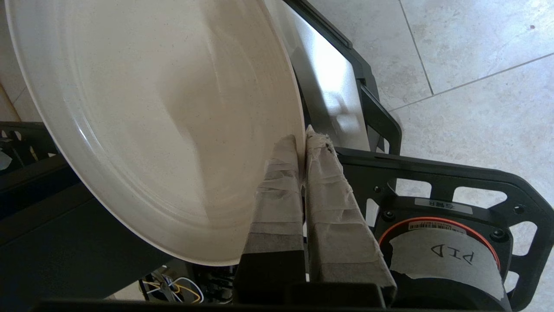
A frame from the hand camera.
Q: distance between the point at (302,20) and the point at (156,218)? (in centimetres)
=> Approx. 32.9 cm.
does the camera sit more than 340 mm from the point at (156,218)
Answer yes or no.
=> No.
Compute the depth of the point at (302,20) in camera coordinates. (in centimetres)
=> Approx. 39.7 cm.
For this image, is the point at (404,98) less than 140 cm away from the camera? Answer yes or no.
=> Yes.
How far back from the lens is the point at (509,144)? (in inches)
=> Approx. 22.8 in.
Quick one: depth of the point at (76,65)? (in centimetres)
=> Approx. 18.7 cm.
